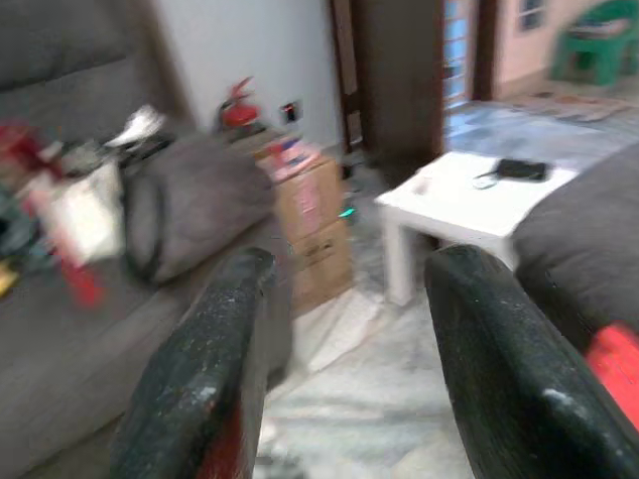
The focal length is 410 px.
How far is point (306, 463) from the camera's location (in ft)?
2.675

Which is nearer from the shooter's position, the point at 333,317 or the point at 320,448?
the point at 320,448

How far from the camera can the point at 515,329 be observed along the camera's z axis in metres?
0.064

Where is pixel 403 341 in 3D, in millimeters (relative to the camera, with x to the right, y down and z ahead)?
(211, 256, 1020)

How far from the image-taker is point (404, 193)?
966 mm

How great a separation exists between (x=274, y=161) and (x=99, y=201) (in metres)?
0.413

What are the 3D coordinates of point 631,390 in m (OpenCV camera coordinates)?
(0.291, 0.141, 0.375)

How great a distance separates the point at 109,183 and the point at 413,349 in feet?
2.503

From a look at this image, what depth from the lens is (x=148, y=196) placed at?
0.713 meters

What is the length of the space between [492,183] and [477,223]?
0.164 meters

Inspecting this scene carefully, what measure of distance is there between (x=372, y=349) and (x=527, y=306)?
0.987 meters

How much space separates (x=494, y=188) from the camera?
911mm

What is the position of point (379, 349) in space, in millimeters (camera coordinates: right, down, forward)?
(148, 274, 1011)

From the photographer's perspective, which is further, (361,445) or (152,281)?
(361,445)

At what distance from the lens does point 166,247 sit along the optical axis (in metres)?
0.644

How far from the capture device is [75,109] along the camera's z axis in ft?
3.052

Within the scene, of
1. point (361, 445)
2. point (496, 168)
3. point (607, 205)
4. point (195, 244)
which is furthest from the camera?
point (496, 168)

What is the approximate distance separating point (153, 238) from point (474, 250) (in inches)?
25.24

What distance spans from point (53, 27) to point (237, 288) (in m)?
1.134

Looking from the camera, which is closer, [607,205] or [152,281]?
[607,205]

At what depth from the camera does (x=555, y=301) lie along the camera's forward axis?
46.3cm

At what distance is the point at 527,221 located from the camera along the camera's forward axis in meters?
0.490

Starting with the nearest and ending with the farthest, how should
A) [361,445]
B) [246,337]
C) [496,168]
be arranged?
[246,337] → [361,445] → [496,168]
